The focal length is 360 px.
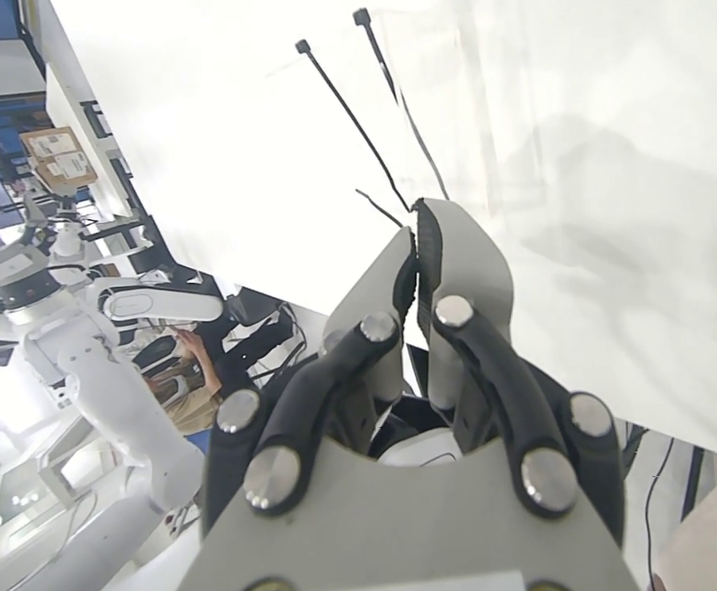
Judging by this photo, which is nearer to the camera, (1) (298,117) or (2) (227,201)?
(1) (298,117)

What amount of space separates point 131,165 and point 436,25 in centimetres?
73.6

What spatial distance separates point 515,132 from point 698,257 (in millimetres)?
81

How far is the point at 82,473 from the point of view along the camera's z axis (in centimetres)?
445.5

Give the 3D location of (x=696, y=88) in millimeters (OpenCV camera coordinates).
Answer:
(98, -59, 75)

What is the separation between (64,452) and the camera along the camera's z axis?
449.1 centimetres

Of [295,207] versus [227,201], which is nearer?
[295,207]

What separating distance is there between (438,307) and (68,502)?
5295 millimetres

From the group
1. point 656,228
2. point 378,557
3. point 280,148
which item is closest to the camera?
point 378,557

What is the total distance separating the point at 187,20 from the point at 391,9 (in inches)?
10.13

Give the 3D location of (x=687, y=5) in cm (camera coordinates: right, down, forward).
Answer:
(9.0, -7.9, 6.7)

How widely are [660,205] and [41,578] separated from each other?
0.87 meters

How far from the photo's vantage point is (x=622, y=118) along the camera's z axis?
0.09 m

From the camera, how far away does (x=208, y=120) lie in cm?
39.3

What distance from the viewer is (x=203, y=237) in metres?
0.63

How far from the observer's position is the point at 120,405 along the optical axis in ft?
2.46

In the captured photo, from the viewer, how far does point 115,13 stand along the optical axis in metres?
0.43

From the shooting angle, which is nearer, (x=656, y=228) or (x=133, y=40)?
(x=656, y=228)

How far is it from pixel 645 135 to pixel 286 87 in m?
0.24

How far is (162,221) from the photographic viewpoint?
76.6cm

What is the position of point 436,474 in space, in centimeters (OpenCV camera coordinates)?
(1.4, 3.0, 6.6)

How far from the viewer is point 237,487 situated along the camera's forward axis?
7.5 cm

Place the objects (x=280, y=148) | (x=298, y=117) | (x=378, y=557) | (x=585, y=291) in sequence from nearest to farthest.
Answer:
(x=378, y=557) → (x=585, y=291) → (x=298, y=117) → (x=280, y=148)
